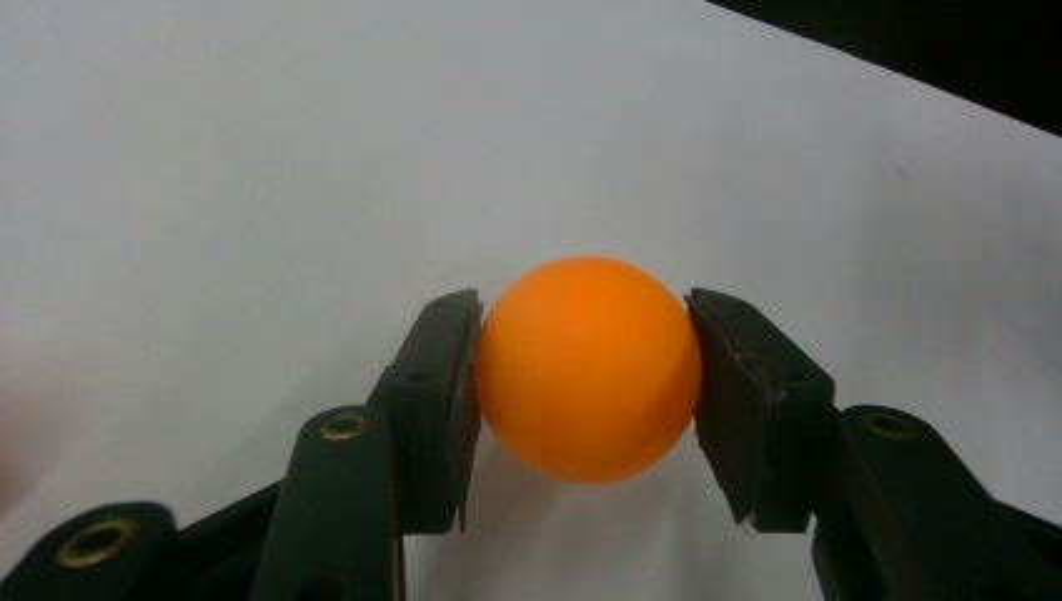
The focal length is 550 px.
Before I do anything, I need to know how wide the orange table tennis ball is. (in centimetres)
3.3
